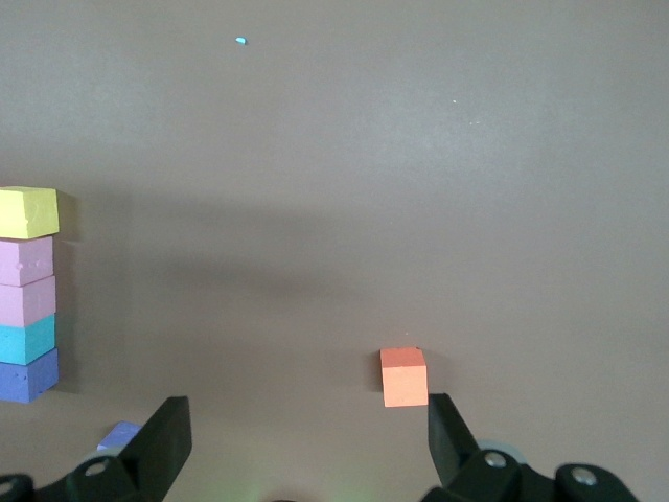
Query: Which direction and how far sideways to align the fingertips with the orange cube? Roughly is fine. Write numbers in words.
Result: Right ten centimetres.
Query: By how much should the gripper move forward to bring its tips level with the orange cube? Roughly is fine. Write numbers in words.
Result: Thirty-seven centimetres.
